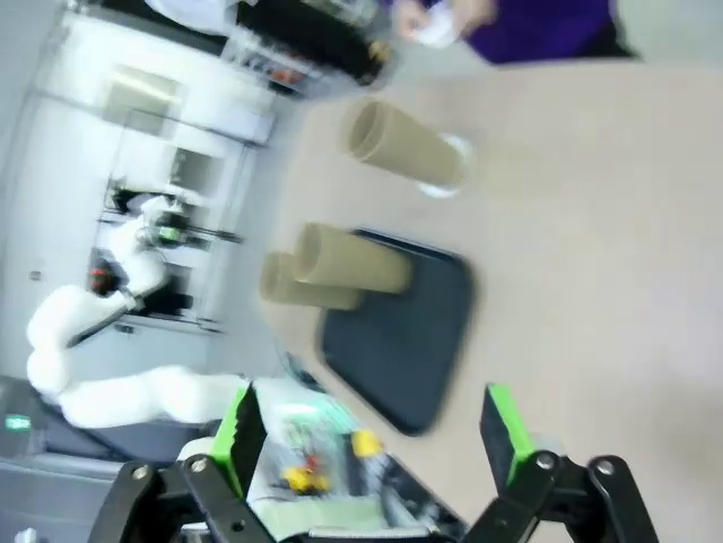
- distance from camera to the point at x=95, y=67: 300 centimetres
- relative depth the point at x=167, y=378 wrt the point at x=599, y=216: 49 centimetres
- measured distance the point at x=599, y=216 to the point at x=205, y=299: 428 centimetres
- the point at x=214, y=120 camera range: 378 centimetres
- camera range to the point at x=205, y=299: 417 centimetres
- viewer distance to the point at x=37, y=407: 319 centimetres
